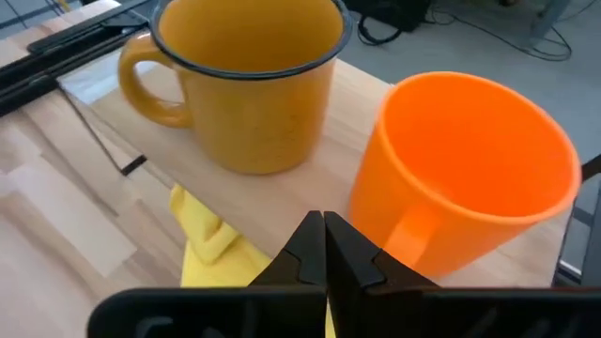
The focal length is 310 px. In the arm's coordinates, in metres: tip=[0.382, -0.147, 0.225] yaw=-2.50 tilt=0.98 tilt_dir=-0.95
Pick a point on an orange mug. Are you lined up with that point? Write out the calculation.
Orange mug: at (468, 175)
Going straight down, the gripper lands at: (303, 330)
Error right in the picture ~ 0.095 m
Error up in the picture ~ 0.060 m
Picture right, in the arm's axes = (cos(yaw), sin(yaw)) = (cos(-2.50), sin(-2.50)) = (-0.801, -0.598)
Picture up, in the arm's axes = (-sin(yaw), cos(yaw)) = (0.598, -0.801)
Move = error right * picture right + error up * picture up = 0.095 * (-0.801, -0.598) + 0.060 * (0.598, -0.801) = (-0.040, -0.105) m
Target = tip + move = (0.382, -0.147) + (-0.040, -0.105) = (0.342, -0.252) m
Distance to move = sqrt((-0.040)**2 + (-0.105)**2) = 0.112 m
Lined up (within 0.02 m)? 0.112 >= 0.02, so no
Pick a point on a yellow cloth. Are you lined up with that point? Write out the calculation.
Yellow cloth: at (223, 261)
Going straight down, the gripper lands at: (303, 330)
Error right in the picture ~ -0.081 m
Error up in the picture ~ 0.058 m
Picture right, in the arm's axes = (cos(yaw), sin(yaw)) = (cos(-2.50), sin(-2.50)) = (-0.801, -0.598)
Picture up, in the arm's axes = (-sin(yaw), cos(yaw)) = (0.598, -0.801)
Move = error right * picture right + error up * picture up = -0.081 * (-0.801, -0.598) + 0.058 * (0.598, -0.801) = (0.100, 0.002) m
Target = tip + move = (0.382, -0.147) + (0.100, 0.002) = (0.482, -0.145) m
Distance to move = sqrt(0.100**2 + 0.002**2) = 0.100 m
Lined up (within 0.02 m)? 0.100 >= 0.02, so no
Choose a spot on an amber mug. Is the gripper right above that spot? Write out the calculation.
Amber mug: at (249, 51)
Going straight down, the gripper lands at: (303, 330)
Error right in the picture ~ -0.047 m
Error up in the picture ~ 0.150 m
Picture right, in the arm's axes = (cos(yaw), sin(yaw)) = (cos(-2.50), sin(-2.50)) = (-0.801, -0.598)
Picture up, in the arm's axes = (-sin(yaw), cos(yaw)) = (0.598, -0.801)
Move = error right * picture right + error up * picture up = -0.047 * (-0.801, -0.598) + 0.150 * (0.598, -0.801) = (0.127, -0.092) m
Target = tip + move = (0.382, -0.147) + (0.127, -0.092) = (0.509, -0.239) m
Distance to move = sqrt(0.127**2 + (-0.092)**2) = 0.157 m
Lined up (within 0.02 m)? 0.157 >= 0.02, so no
